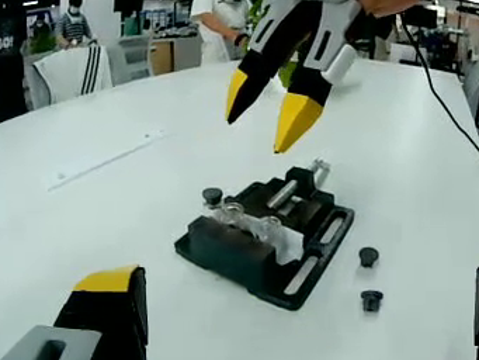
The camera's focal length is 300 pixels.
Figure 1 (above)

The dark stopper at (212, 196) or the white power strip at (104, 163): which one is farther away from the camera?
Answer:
The white power strip
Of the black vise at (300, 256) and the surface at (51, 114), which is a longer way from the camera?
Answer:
The surface at (51, 114)
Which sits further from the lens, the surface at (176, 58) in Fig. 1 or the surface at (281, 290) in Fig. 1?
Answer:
The surface at (176, 58) in Fig. 1
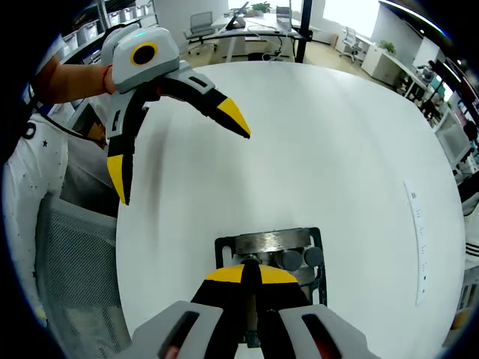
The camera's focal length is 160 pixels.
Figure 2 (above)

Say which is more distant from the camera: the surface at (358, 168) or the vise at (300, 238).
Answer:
The surface at (358, 168)
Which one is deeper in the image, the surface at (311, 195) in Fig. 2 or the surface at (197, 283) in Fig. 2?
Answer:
The surface at (311, 195) in Fig. 2
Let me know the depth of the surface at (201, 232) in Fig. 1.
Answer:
Approximately 26.6 centimetres
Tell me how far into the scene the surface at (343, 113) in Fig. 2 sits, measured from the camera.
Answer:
Approximately 28.1 centimetres
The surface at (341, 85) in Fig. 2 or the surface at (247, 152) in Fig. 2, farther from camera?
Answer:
The surface at (341, 85) in Fig. 2
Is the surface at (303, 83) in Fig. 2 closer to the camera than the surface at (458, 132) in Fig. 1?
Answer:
Yes
